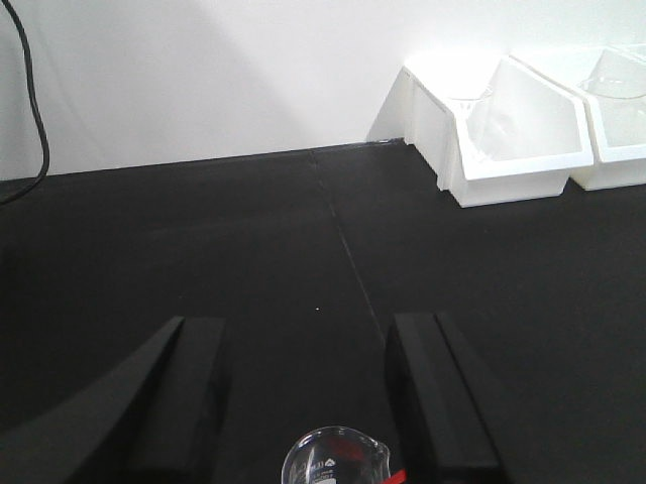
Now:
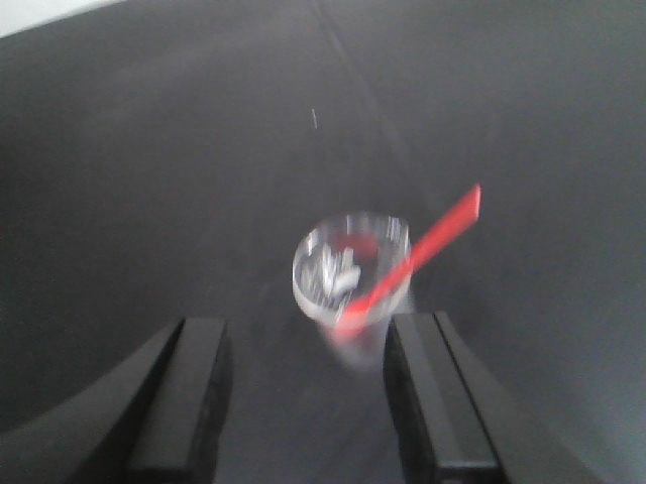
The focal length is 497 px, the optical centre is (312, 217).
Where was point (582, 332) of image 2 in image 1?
out of view
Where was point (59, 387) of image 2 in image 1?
out of view
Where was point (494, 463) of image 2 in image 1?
on the gripper
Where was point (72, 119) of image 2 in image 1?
[92, 260]
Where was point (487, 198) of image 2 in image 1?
hidden
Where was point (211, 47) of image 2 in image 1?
[232, 223]
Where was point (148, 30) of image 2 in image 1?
[180, 196]
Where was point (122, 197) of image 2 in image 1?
[121, 345]
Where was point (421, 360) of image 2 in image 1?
on the gripper
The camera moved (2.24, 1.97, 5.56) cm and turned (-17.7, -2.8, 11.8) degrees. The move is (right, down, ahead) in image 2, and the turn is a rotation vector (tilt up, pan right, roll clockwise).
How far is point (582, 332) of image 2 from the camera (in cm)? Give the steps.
Same point in image 1: out of view, so can't triangulate
Depth ~ 26.7 cm
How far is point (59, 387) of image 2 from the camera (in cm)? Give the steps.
Same point in image 1: out of view, so can't triangulate
Depth ~ 31.8 cm
